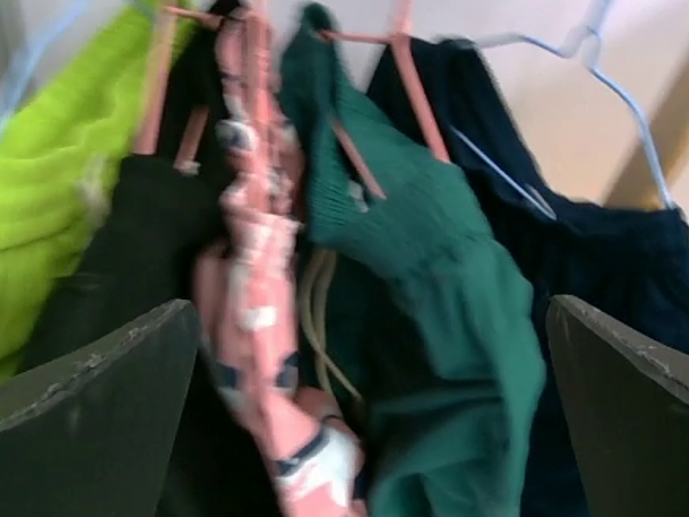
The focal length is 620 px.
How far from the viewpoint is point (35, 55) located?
0.708 m

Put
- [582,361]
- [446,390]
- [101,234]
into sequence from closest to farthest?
1. [582,361]
2. [101,234]
3. [446,390]

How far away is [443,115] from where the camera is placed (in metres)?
0.507

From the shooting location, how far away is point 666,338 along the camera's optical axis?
15.99 inches

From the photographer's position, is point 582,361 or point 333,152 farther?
point 333,152

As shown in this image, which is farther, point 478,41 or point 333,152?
point 478,41

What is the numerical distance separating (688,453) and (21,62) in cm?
79.9

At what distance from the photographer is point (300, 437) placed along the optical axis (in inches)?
12.68

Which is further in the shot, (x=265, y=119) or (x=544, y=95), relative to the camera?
(x=544, y=95)

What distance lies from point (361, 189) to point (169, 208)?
215 mm

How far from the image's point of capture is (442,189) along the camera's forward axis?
34.6 cm

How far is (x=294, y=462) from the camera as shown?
0.320m

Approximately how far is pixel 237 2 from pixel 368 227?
0.250m

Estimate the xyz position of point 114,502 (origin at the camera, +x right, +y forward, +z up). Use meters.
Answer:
(-0.038, 0.106, -0.041)

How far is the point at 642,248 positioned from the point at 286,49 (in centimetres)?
33.0

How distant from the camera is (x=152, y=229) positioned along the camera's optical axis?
1.019 feet

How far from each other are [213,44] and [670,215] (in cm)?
35.6

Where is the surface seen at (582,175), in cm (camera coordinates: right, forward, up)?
(36.8, 92.6, 12.8)

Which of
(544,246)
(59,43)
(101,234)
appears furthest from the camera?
(59,43)

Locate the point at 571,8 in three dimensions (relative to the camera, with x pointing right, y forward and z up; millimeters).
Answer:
(277, 724, 305)

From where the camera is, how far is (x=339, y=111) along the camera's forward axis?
1.702 ft

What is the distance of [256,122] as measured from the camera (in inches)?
17.23

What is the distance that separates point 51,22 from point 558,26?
1.982 feet
